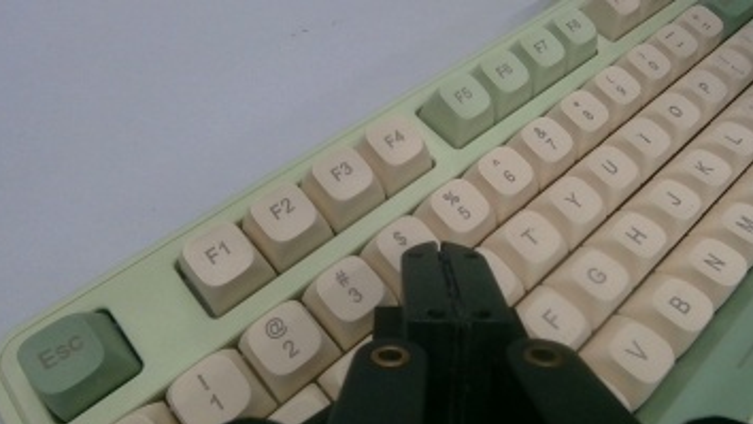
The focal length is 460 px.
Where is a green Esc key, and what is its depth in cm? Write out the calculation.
Location: (77, 356)
Edge pixels: (52, 324), (103, 397)
Apparent size = sqrt((103 - 52)**2 + (397 - 324)**2) = 89 px
Real size ~ 1.9 cm
Depth = focal length * real size / apparent size = 460 * 1.9 / 89 = 9.8 cm
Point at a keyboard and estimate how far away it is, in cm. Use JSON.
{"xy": [615, 154], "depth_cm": 14.1}
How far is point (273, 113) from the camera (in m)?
0.189
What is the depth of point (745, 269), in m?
0.123
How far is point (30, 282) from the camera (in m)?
0.148
